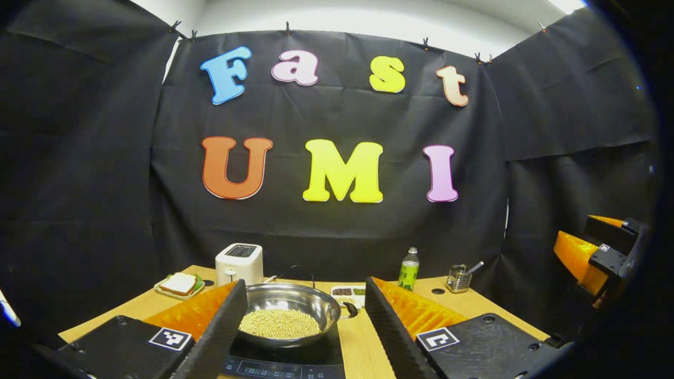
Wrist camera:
(1) Of point 434,34 and point 157,47, which one is farther from the camera?
Solution: Point 434,34.
(2) What's the as-the-crow-flies distance from point 285,40 to point 157,47?
Solution: 0.655 m.
(3) Using depth, how far is point 454,174 from point 434,34?
Solution: 1.039 m.
(4) Give me the depth of point 315,125.
Solution: 0.963 m.
(5) Find the distance between point 413,45 and point 315,125.
Solution: 0.815 m.
(6) Are the camera and point 285,40 separated by more than 2.3 m?
Solution: No.
(7) Give me the depth of point 413,45.
Solution: 1.047 m.
(8) What's the z-distance of point 454,174 from the camera?
Solution: 1.011 m.
